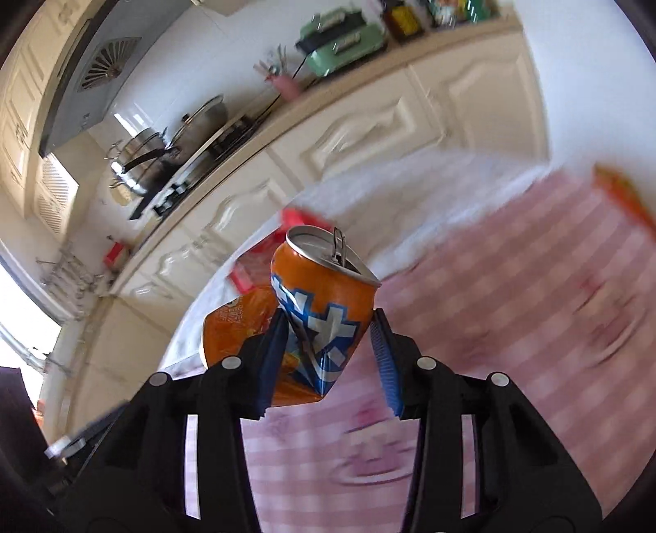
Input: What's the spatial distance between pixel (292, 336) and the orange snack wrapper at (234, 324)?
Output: It comes to 1.4 in.
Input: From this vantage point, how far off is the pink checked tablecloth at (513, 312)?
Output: Roughly 4.4 in from the viewpoint.
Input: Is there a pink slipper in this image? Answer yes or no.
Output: no
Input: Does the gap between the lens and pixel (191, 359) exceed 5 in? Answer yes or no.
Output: yes
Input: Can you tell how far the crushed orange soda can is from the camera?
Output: 4.2 in.
